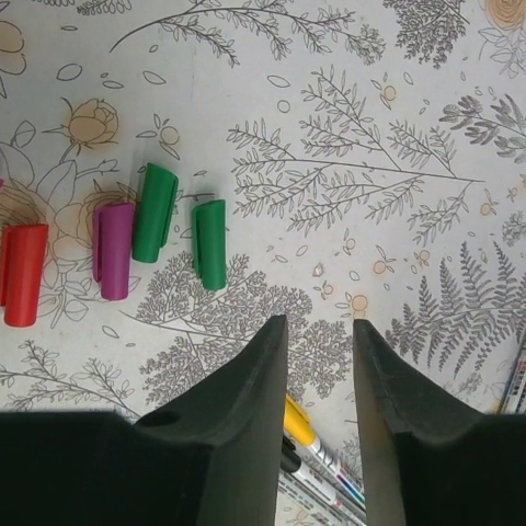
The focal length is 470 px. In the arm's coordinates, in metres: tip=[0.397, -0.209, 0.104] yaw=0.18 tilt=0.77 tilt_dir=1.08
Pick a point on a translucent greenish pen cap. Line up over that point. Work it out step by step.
Translucent greenish pen cap: pixel (161, 183)
Going straight down, the gripper lands at: (229, 261)
Gap right in the image ≈ -0.028 m
Gap up in the image ≈ 0.038 m
Image right, in the arm's axes = (cos(yaw), sin(yaw)) = (cos(0.18), sin(0.18)) = (0.984, 0.179)
Image up, in the arm's axes = (-sin(yaw), cos(yaw)) = (-0.179, 0.984)
Move = gap right × image right + gap up × image up = -0.028 × (0.984, 0.179) + 0.038 × (-0.179, 0.984) = (-0.034, 0.032) m
Goal = tip + move = (0.397, -0.209) + (-0.034, 0.032) = (0.363, -0.177) m
Length of the move = √((-0.034)² + 0.032²) = 0.047 m
Already lined up (within 0.02 m)? 0.047 ≥ 0.02, so no
